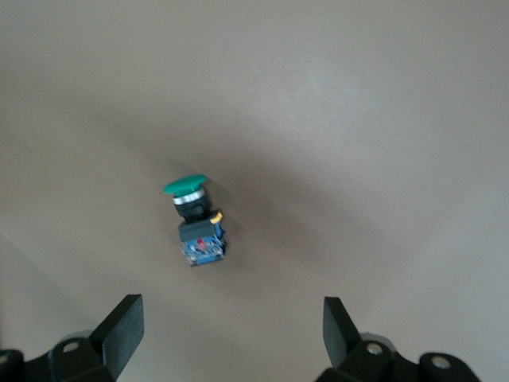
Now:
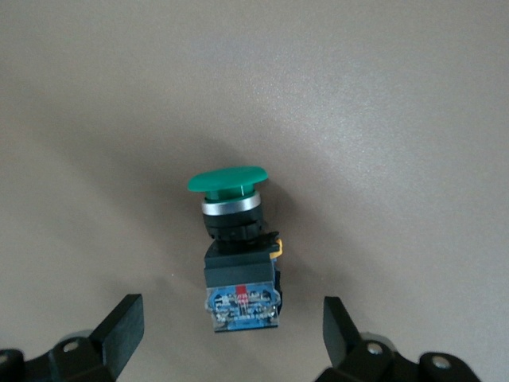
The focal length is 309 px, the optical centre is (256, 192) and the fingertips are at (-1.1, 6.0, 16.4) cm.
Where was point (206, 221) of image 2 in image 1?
[176, 207]
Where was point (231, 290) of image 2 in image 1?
[195, 242]
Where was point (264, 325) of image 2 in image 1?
[215, 259]
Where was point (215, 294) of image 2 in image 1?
[186, 245]
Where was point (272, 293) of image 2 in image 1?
[216, 241]
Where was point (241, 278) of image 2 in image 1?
[199, 235]
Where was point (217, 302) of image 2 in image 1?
[188, 250]
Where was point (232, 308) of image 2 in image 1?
[197, 252]
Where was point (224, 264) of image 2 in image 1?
[189, 229]
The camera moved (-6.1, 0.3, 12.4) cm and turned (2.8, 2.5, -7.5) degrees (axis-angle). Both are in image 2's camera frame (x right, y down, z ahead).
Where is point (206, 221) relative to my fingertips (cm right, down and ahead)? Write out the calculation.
In image 1: (176, 207)
Lens distortion: small
Without the rotation = (176, 207) rotated by (-2.8, -2.5, 7.5) degrees = (159, 211)
Parallax in x = 159 - 206 = -47 px
Pixels from centre = 159 - 256 = -97 px
Depth = (focal length × move right - pixels from centre × move ahead) / parallax = (309 × (-6.1) - (-97) × 12.4) / (-47) = (-1884.9 - (-1202.8)) / (-47) = -682.1 / (-47) = 14.5 cm
Right of the camera = (x - centre x) × depth / focal length = (206 - 256) × 14.5 / 309 = -2.3 cm
Down from the camera = (y - centre y) × depth / focal length = (221 - 192) × 14.5 / 309 = 1.4 cm
Offset = (right, down, depth) - fingertips = (-2.3, 1.4, 14.5) - (-1.1, 6.0, 16.4) = (-1.2, -4.6, -1.9) cm
Between the fingers? no
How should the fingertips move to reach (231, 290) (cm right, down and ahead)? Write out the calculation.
In image 1: (195, 242)
Lens distortion: small
Without the rotation = (195, 242) rotated by (-2.8, -2.5, 7.5) degrees = (173, 249)
Parallax in x = 173 - 231 = -58 px
Pixels from centre = 173 - 256 = -83 px
Depth = (focal length × move right - pixels from centre × move ahead) / parallax = (309 × (-6.1) - (-83) × 12.4) / (-58) = (-1884.9 - (-1029.2)) / (-58) = -855.7 / (-58) = 14.8 cm
Right of the camera = (x - centre x) × depth / focal length = (231 - 256) × 14.8 / 309 = -1.2 cm
Down from the camera = (y - centre y) × depth / focal length = (290 - 192) × 14.8 / 309 = 4.7 cm
Offset = (right, down, depth) - fingertips = (-1.2, 4.7, 14.8) - (-1.1, 6.0, 16.4) = (-0.1, -1.3, -1.6) cm
Between the fingers? maybe
